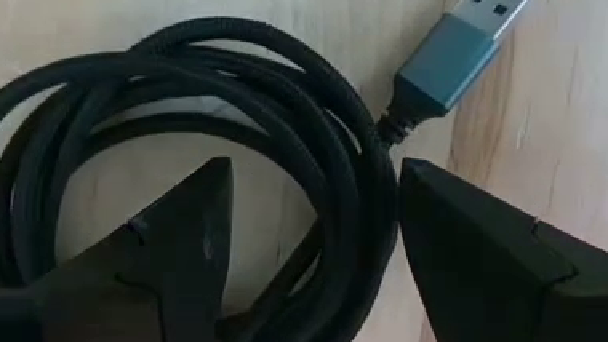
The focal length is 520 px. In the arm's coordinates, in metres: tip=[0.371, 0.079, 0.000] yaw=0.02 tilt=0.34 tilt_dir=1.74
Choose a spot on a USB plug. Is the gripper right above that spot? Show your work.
USB plug: at (436, 75)
Going straight down, the gripper lands at: (326, 184)
Offset right in the picture ≈ 0.023 m
Offset up in the picture ≈ 0.023 m
Picture right, in the arm's axes = (cos(yaw), sin(yaw)) = (cos(0.02), sin(0.02)) = (1.000, 0.020)
Picture up, in the arm's axes = (-sin(yaw), cos(yaw)) = (-0.020, 1.000)
Move = offset right × picture right + offset up × picture up = 0.023 × (1.000, 0.020) + 0.023 × (-0.020, 1.000) = (0.023, 0.023) m
Goal = tip + move = (0.371, 0.079) + (0.023, 0.023) = (0.394, 0.102) m
Length of the move = √(0.023² + 0.023²) = 0.033 m
Lined up (within 0.02 m)? 0.033 ≥ 0.02, so no
